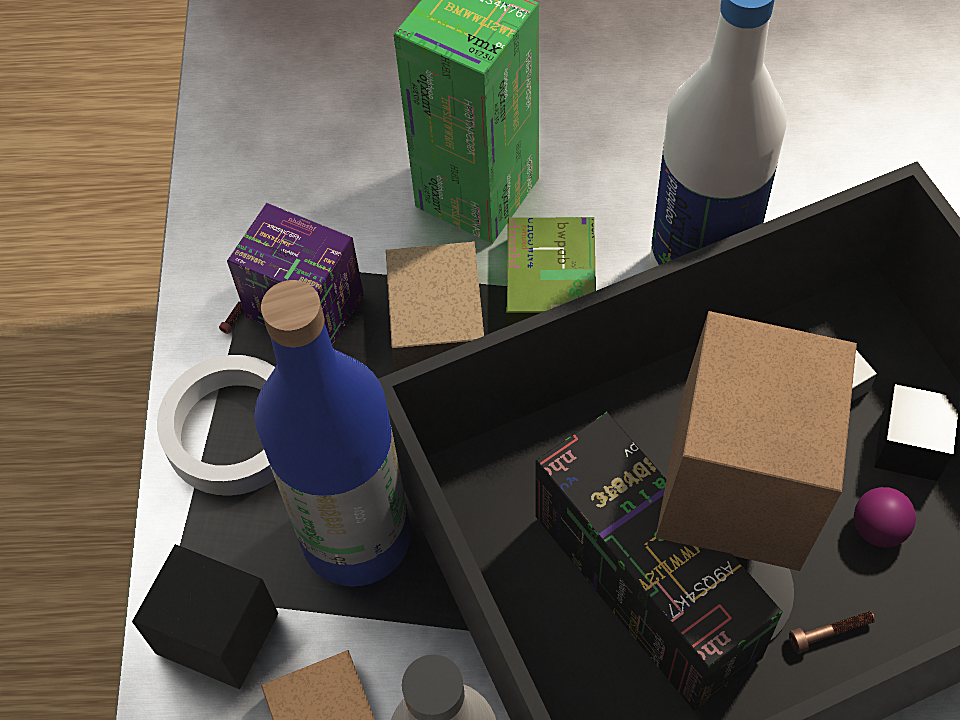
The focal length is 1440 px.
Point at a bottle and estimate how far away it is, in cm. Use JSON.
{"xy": [330, 445], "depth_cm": 80.3}
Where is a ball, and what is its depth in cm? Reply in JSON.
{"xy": [884, 517], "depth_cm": 94.2}
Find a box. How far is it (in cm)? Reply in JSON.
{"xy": [759, 441], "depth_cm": 80.6}
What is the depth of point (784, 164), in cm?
113.5
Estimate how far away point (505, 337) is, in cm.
92.7
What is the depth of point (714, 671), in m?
0.859
